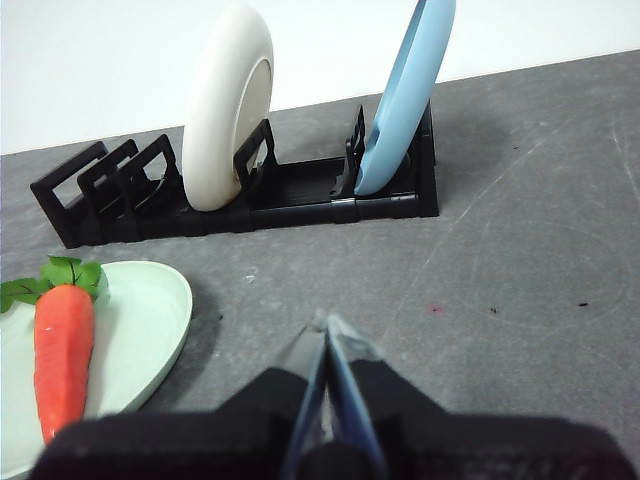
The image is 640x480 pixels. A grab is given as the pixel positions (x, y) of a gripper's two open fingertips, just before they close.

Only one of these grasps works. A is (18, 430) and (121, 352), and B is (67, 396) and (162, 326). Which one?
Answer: A

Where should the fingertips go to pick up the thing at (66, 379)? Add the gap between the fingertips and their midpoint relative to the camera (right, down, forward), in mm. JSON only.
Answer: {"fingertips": [[31, 367], [110, 343]], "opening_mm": 58, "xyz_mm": [-184, 84, 325]}

